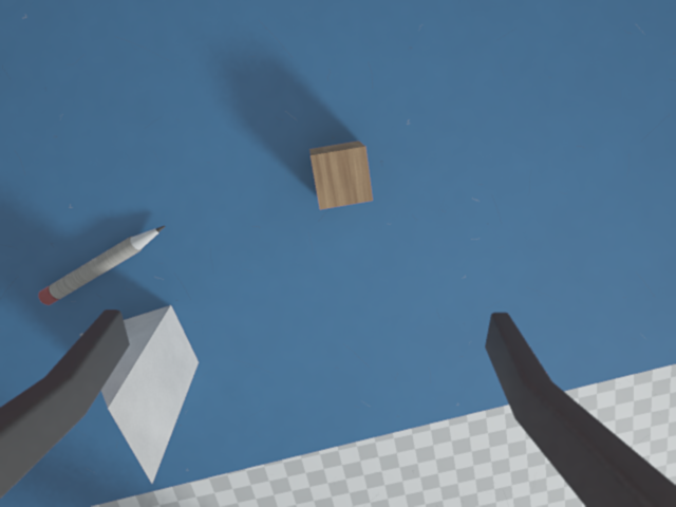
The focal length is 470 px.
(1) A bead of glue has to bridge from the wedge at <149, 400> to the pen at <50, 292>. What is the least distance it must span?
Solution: 2.7 cm
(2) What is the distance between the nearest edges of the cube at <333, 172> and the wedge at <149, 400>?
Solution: 12.1 cm
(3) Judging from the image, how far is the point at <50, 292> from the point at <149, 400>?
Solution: 10.5 cm
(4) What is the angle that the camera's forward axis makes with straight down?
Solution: 20°
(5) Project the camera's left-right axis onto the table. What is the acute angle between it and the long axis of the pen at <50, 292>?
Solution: 30°
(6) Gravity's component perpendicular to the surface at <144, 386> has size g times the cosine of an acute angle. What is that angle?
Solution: 90°
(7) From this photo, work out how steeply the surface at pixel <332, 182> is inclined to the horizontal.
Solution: 0°
